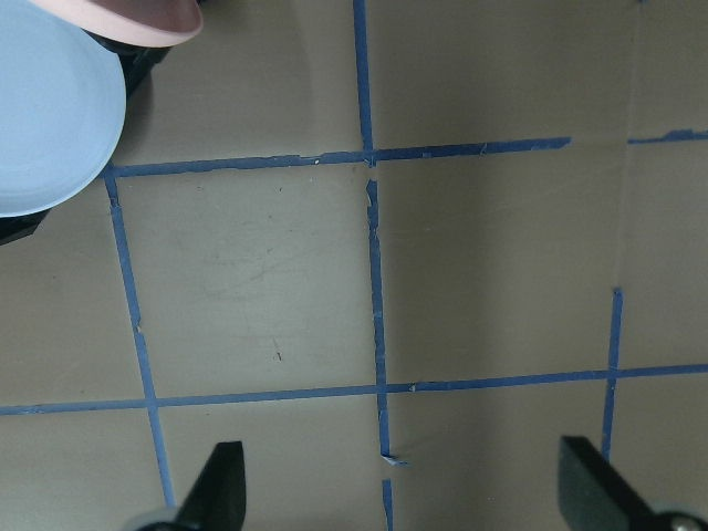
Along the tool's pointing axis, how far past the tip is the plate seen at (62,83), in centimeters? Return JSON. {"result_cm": 30.1}
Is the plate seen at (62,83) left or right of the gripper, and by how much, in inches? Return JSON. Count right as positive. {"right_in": -10.6}
